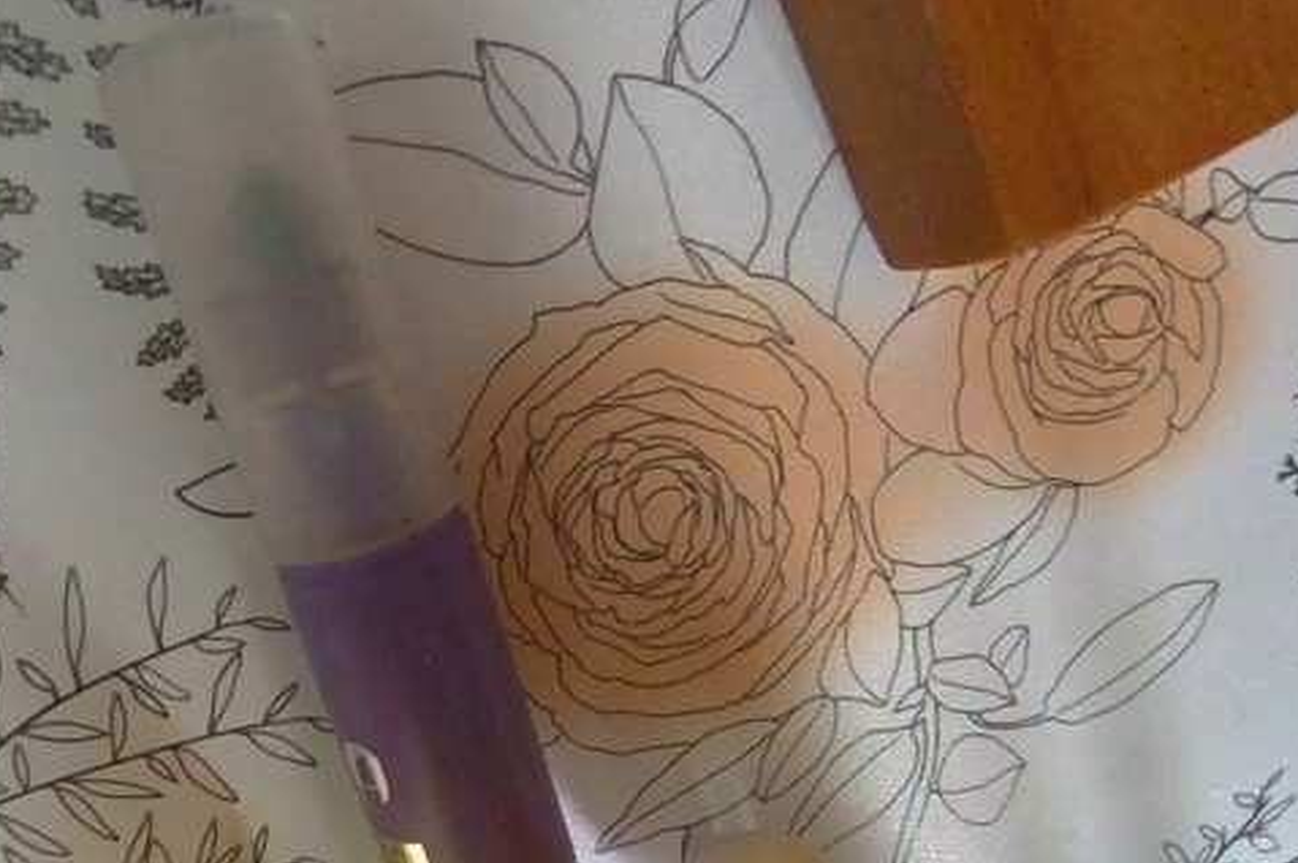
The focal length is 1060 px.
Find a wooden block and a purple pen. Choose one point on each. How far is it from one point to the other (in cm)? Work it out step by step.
Wooden block: pixel (1084, 47), depth ~ 7.2 cm
Purple pen: pixel (351, 590), depth ~ 7.6 cm
Offset in the image plane ~ 6.3 cm
Depth offset = 7.6 - 7.2 = 0.4 cm
Distance = sqrt(offset in the image plane**2 + depth offset**2) = sqrt(6.3**2 + 0.4**2) = 6.3 cm
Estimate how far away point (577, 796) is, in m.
0.095
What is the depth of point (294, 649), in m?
0.088
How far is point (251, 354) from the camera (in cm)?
7.5
